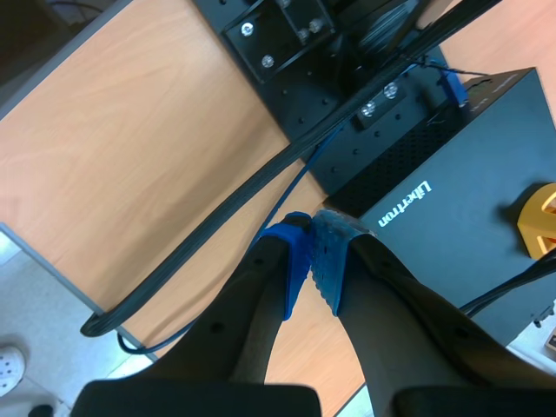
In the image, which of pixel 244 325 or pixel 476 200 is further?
pixel 476 200

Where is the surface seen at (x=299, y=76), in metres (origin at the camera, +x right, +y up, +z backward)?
(0.017, 0.130, -0.317)

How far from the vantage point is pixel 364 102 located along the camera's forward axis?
0.929 ft

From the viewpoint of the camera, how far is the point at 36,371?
1000 millimetres

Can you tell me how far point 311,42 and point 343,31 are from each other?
0.036 m

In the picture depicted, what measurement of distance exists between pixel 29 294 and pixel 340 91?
1.044 m

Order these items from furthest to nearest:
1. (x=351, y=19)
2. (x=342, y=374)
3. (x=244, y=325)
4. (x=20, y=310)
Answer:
(x=20, y=310), (x=342, y=374), (x=351, y=19), (x=244, y=325)

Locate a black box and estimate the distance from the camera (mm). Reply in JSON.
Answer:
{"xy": [452, 200], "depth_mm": 311}

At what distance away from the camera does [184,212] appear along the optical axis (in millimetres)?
320

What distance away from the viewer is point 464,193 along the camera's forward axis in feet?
1.029

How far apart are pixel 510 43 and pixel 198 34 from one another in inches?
13.71

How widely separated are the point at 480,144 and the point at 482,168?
0.074 feet

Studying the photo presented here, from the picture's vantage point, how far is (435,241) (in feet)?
1.037

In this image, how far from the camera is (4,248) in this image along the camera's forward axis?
0.912m

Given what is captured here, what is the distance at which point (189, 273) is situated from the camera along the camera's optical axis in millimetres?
334

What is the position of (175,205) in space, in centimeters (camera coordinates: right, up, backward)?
(-9.7, 0.9, -31.6)

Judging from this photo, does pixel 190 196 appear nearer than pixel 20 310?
Yes

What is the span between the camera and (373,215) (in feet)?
0.956
